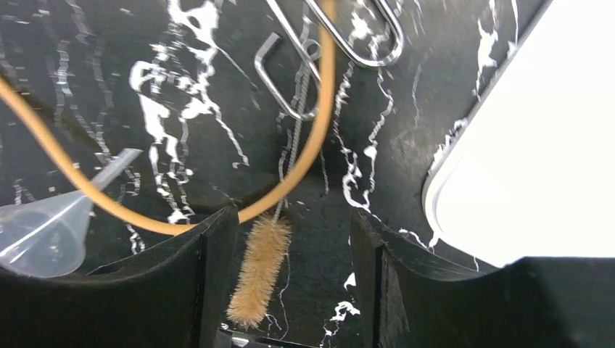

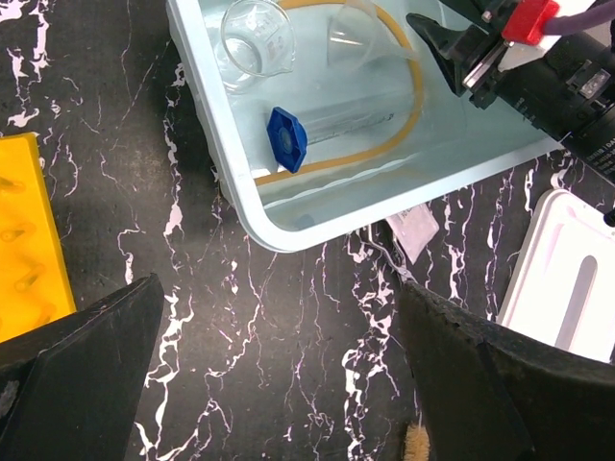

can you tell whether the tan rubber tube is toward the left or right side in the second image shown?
Right.

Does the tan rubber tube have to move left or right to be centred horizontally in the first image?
Right.

